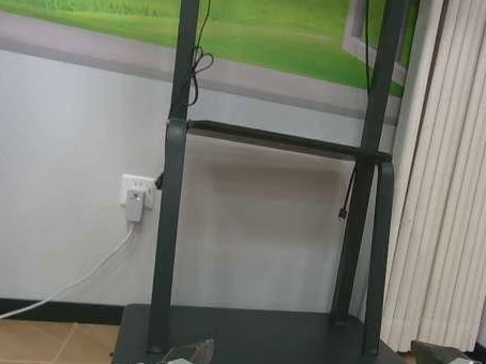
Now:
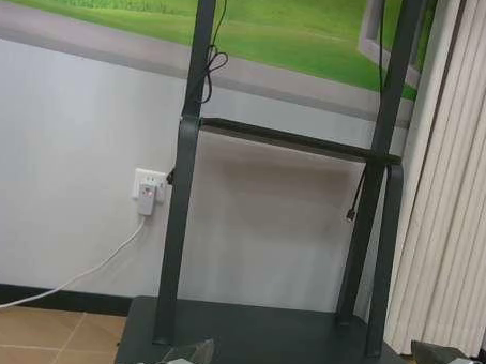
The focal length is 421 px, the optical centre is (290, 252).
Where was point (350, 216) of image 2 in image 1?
[342, 216]
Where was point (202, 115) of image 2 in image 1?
[190, 117]
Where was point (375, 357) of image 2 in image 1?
[372, 356]
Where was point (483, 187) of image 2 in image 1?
[473, 182]
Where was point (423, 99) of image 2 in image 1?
[410, 97]
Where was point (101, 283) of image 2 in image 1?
[91, 292]
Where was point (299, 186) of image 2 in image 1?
[289, 187]
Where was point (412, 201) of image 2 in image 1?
[403, 198]
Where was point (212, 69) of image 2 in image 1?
[198, 70]
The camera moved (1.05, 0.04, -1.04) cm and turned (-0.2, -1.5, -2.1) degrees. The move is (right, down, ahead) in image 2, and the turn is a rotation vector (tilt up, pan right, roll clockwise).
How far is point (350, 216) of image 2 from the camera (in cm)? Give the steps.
Match in image 1: (342, 216)
Lens distortion: small
Corrected for the turn = (342, 216) rotated by (0.2, 1.5, 2.1) degrees = (355, 217)
Disparity in x = 355 − 350 = 5 px, too small to triangulate
Estimated depth ≈ 116.3 cm
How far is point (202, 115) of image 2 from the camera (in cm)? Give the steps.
Match in image 1: (190, 117)
Lens distortion: small
Corrected for the turn = (190, 117) rotated by (0.2, 1.5, 2.1) degrees = (206, 113)
Disparity in x = 206 − 202 = 4 px, too small to triangulate
Estimated depth ≈ 115.8 cm
